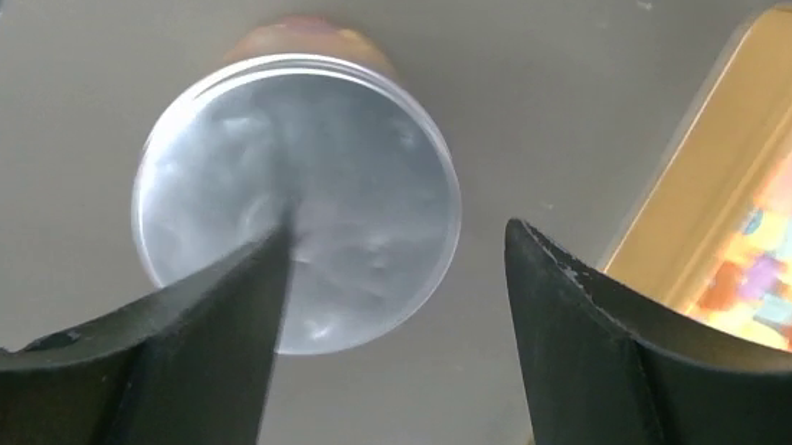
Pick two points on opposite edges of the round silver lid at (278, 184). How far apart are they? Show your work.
Physical size ~ 8.3 cm
Opposite edges: (160, 119), (442, 275)
Apparent size = sqrt((442 - 160)**2 + (275 - 119)**2) = 322 px
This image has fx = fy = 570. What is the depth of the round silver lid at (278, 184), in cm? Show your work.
Depth = focal length * physical size / apparent size = 570 * 8.3 / 322 = 14.7 cm
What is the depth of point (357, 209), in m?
0.15
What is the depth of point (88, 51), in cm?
21.6
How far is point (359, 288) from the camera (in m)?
0.15
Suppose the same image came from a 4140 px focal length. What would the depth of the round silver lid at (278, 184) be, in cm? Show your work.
Depth = focal length * physical size / apparent size = 4140 * 8.3 / 322 = 106.7 cm
